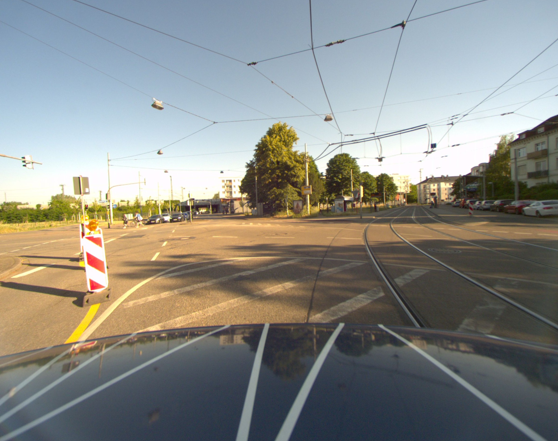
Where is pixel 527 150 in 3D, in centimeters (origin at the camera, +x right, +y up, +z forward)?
(4855, 1376, 4554)

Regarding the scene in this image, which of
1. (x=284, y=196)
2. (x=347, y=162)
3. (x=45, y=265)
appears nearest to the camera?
(x=45, y=265)

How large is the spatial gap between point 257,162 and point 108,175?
22.1 metres

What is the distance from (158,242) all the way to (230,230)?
5.23 metres

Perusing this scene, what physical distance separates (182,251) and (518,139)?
223 ft

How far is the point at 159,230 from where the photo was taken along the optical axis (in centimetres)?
1820

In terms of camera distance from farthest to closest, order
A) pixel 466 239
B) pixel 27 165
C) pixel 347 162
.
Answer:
pixel 347 162, pixel 27 165, pixel 466 239

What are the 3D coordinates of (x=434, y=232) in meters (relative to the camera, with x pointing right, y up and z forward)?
(8.22, -0.61, 12.25)

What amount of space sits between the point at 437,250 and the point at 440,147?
10830mm

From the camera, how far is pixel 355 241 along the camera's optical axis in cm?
1003

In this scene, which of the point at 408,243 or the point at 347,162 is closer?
the point at 408,243

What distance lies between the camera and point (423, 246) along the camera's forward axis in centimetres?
859

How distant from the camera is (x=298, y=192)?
132ft

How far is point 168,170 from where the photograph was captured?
1329 inches

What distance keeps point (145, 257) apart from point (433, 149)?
1806cm

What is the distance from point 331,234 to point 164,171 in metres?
30.7

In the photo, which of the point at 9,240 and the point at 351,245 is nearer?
the point at 351,245

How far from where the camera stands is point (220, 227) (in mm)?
18256

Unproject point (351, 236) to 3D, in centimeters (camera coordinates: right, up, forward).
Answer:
(370, -80, 1170)

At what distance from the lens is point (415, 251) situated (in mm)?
7591

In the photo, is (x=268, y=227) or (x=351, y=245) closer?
(x=351, y=245)

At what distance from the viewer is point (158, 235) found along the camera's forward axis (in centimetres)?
1433

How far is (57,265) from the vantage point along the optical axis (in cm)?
743
